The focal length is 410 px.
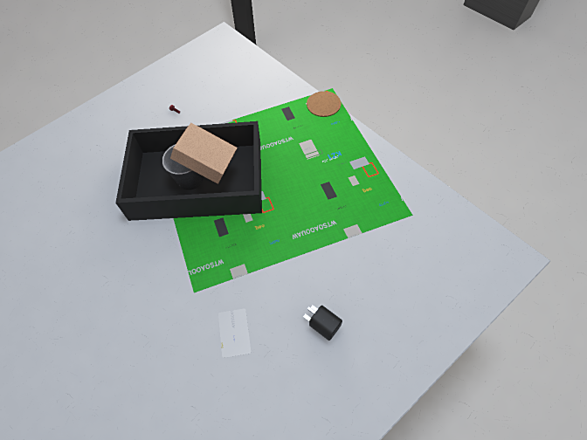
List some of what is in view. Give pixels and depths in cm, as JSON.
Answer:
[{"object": "box", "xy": [203, 153], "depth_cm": 83.9}, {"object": "coaster", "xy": [323, 104], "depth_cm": 105.4}, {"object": "plug", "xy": [323, 321], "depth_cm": 74.2}]

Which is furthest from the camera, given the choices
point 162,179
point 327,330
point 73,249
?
point 162,179

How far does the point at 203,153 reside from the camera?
2.751ft

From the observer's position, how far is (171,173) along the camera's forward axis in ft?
2.82

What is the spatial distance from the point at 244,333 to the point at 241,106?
1.932 ft

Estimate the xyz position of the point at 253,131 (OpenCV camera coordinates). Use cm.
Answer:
(-9.1, -19.9, 92.1)

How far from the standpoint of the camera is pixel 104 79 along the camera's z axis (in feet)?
6.63

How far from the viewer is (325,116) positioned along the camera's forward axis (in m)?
1.04

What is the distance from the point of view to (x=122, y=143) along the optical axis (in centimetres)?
100.8

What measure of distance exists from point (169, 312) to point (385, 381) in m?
0.42

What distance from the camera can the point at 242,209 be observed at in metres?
0.88

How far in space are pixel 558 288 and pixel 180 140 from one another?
4.410ft

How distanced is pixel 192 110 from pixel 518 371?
1245 mm

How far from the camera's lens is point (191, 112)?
3.465 feet

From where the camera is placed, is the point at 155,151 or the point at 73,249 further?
the point at 155,151

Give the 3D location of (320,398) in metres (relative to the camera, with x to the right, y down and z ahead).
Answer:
(0.044, 0.308, 0.718)

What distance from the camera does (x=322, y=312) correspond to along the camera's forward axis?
2.460ft
